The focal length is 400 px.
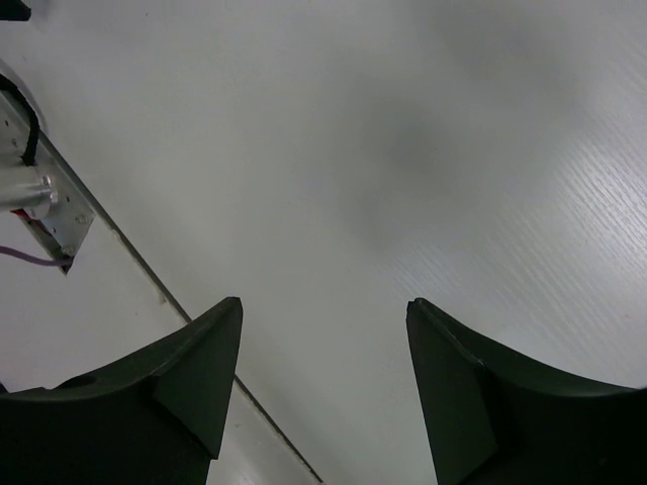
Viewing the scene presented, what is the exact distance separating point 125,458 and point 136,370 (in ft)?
0.07

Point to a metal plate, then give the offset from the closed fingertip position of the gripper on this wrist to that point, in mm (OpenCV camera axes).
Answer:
[51, 218], offset (-342, -57, 336)

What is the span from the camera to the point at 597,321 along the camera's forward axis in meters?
0.26

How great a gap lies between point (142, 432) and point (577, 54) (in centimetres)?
27.2

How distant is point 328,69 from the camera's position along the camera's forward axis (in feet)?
0.94

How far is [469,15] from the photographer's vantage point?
0.787 ft

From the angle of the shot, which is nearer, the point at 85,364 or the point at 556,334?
the point at 556,334

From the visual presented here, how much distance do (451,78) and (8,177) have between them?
46.7 centimetres

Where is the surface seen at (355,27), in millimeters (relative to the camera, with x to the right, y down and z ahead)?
(17, -151, 271)

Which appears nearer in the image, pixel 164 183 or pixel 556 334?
pixel 556 334

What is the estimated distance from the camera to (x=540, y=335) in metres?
0.28

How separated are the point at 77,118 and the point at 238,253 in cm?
23.6

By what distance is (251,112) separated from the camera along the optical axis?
32.6 cm

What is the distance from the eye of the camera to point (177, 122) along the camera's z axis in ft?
1.19

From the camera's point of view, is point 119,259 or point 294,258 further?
point 119,259

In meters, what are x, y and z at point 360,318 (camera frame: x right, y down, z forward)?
(0.025, 0.061, 0.341)

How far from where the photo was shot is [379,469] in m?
0.38

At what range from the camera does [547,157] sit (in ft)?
0.80
